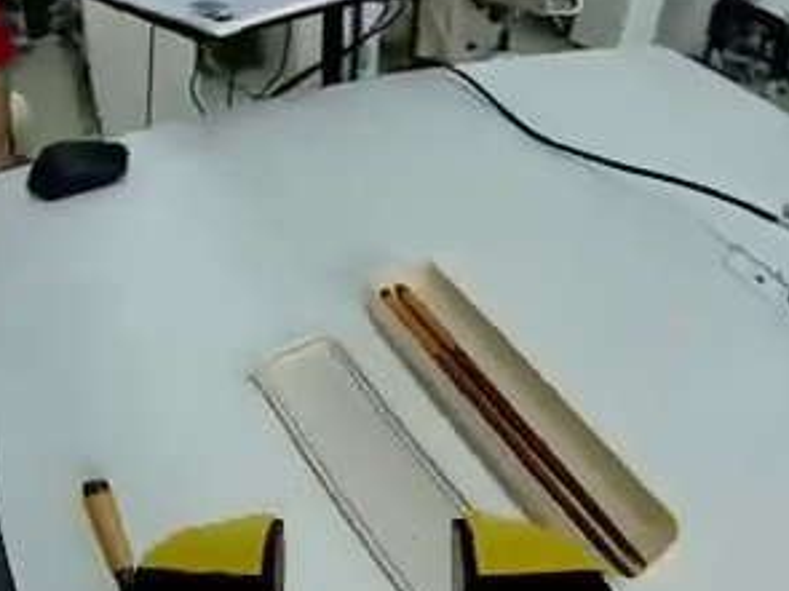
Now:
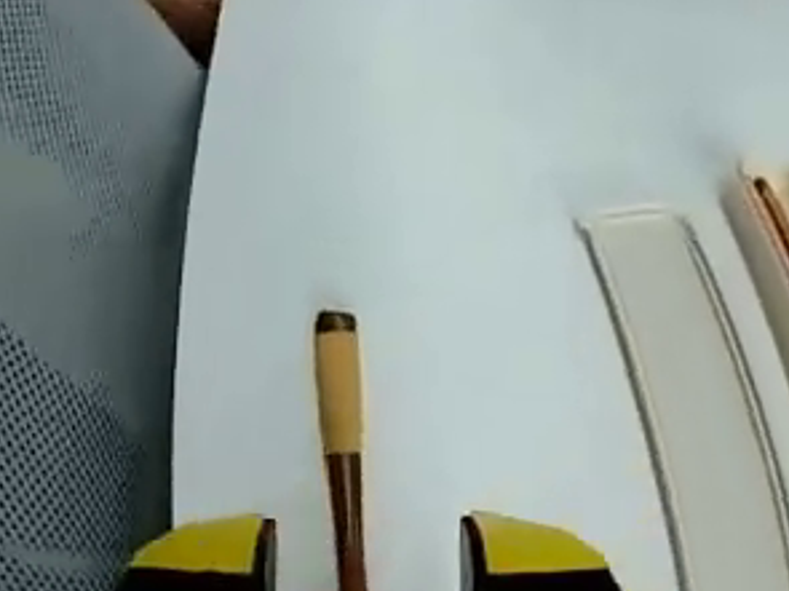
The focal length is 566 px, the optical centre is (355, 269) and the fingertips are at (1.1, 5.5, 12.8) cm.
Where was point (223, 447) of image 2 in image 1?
out of view
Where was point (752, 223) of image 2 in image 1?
[392, 322]
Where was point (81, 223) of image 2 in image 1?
out of view
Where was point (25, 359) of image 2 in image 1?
out of view
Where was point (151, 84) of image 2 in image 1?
out of view
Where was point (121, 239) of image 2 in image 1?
out of view
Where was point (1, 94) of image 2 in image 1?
out of view
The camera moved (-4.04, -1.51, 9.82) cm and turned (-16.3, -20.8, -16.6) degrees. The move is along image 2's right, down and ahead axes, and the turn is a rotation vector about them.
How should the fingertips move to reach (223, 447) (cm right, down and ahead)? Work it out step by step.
Same point in image 1: out of view, so can't triangulate
Depth by eye ~ 18.9 cm
Right of the camera ~ -4.7 cm
Down from the camera ~ 6.3 cm
From the fingertips = (right, down, depth) - fingertips = (-4.7, 6.3, 18.9) - (1.1, 5.5, 12.8) = (-5.8, 0.8, 6.1) cm
Between the fingers? no
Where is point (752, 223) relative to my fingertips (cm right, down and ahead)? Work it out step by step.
Same point in image 1: (392, 322)
Lens distortion: too large to triangulate
Depth by eye ~ 22.4 cm
Right of the camera ~ 19.2 cm
Down from the camera ~ -2.2 cm
From the fingertips = (right, down, depth) - fingertips = (19.2, -2.2, 22.4) - (1.1, 5.5, 12.8) = (18.1, -7.7, 9.6) cm
Between the fingers? no
